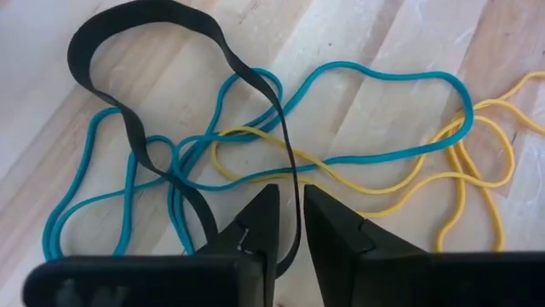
Prompt: How far is the spot at <266, 60> from me, looking through this camera? A rough figure will do.
Response: 144 millimetres

Prompt: How far is the spot at <271, 115> from me, looking through this camera? A rough figure will do.
Response: 135 millimetres

Prompt: How far is the spot at <128, 201> from me, looking through this camera? A rough figure will do.
Response: 119 millimetres

Prompt: How far is the spot at <122, 193> from me, looking through this camera? A rough figure will do.
Response: 120 millimetres

Prompt: How far is the spot at <501, 144> from me, looking through this camera? A rough figure will do.
Response: 139 millimetres

Prompt: How far is the spot at <499, 174> from me, looking through this camera? A rough figure will do.
Response: 135 millimetres

